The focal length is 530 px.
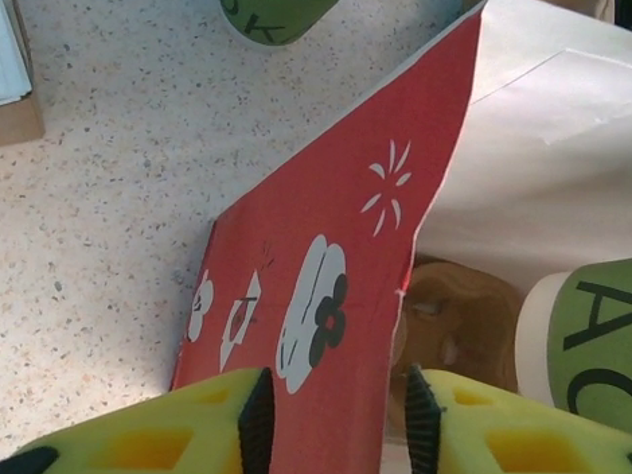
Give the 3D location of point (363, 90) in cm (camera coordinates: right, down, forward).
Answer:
(3.6, -10.9, 38.4)

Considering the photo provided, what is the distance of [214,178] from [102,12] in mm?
124

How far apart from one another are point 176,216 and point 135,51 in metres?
0.107

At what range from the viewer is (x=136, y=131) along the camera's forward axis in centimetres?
31.9

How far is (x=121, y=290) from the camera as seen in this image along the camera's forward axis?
0.305 metres

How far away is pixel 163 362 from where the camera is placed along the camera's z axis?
1.010ft

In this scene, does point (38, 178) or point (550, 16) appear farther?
point (38, 178)

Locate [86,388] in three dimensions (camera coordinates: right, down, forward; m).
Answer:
(-0.124, 0.082, 0.292)

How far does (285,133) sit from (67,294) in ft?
0.545

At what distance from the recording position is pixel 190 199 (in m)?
0.326

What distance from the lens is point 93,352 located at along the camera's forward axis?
29.5 cm

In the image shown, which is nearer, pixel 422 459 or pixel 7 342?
pixel 422 459

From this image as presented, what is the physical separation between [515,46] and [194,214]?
0.835 feet

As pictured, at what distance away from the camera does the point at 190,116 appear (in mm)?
333

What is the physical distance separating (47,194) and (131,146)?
54 mm

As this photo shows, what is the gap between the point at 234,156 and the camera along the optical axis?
0.340 metres

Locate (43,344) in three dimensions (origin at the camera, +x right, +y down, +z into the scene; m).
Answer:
(-0.145, 0.057, 0.287)

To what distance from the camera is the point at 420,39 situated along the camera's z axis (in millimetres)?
409

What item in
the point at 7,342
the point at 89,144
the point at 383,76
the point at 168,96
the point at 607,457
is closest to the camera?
the point at 607,457

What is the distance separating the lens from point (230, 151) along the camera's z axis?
13.36 inches

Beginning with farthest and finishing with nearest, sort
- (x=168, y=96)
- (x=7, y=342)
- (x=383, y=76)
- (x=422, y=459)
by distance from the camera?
(x=383, y=76)
(x=168, y=96)
(x=7, y=342)
(x=422, y=459)

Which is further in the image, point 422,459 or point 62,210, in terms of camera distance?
point 62,210

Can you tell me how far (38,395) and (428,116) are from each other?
271 millimetres
